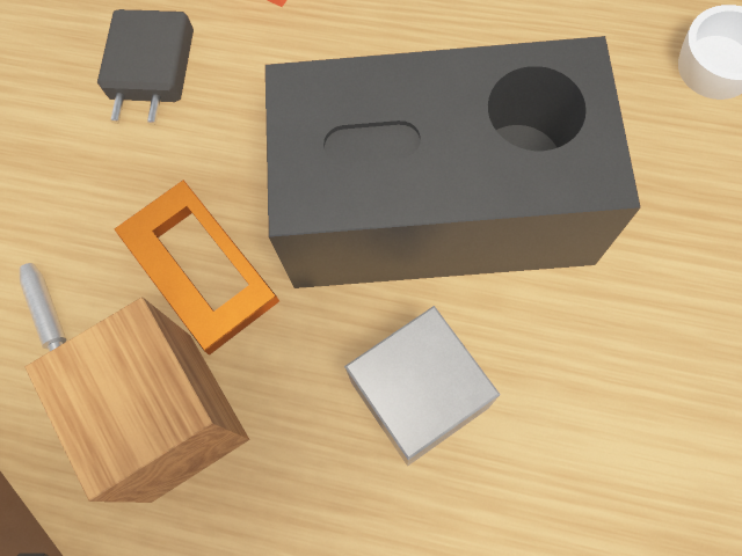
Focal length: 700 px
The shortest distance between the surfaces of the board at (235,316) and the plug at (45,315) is 39 millimetres.
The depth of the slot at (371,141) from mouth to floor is 3 millimetres.
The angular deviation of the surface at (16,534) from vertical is 0 deg.
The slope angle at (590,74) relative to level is 0 deg.
